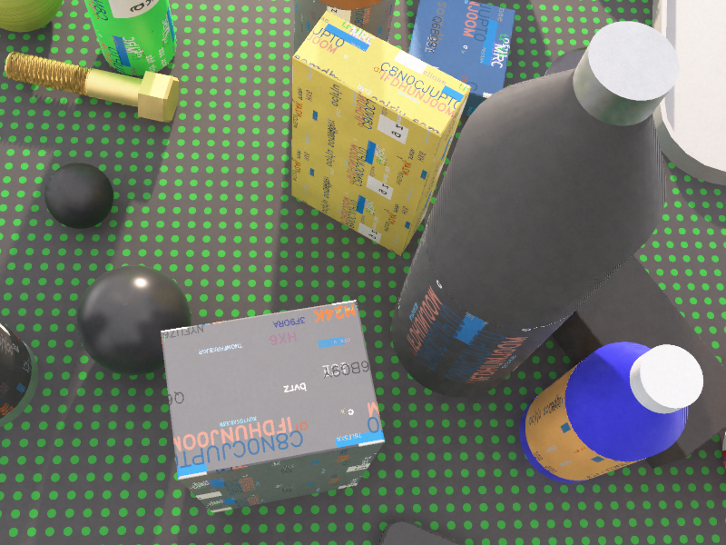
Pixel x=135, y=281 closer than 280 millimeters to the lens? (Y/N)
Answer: N
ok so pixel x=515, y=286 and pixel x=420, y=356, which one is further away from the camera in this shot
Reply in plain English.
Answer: Pixel x=420, y=356, I'd say.
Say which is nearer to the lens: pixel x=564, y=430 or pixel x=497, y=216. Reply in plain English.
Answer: Pixel x=497, y=216 is in front.
